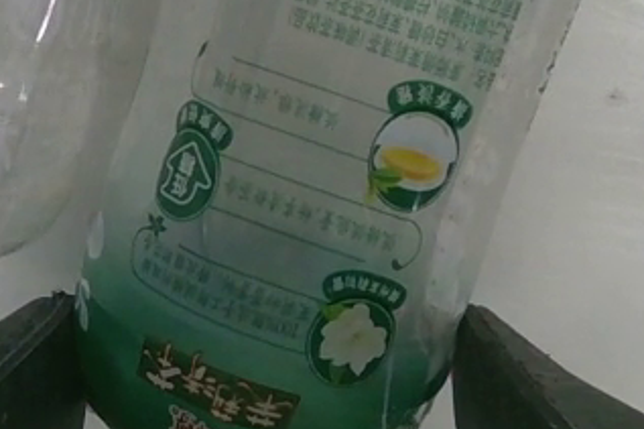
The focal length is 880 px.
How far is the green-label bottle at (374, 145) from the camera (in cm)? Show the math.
Real size ≈ 5.3 cm
Edge pixels: (150, 62), (502, 193)
Apparent size = √((502 − 150)² + (193 − 62)²) = 376 px
Distance = focal length × real size / apparent size = 880 × 5.3 / 376 = 12.4 cm
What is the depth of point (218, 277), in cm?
11.9
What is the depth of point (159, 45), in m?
0.12
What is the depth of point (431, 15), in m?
0.11
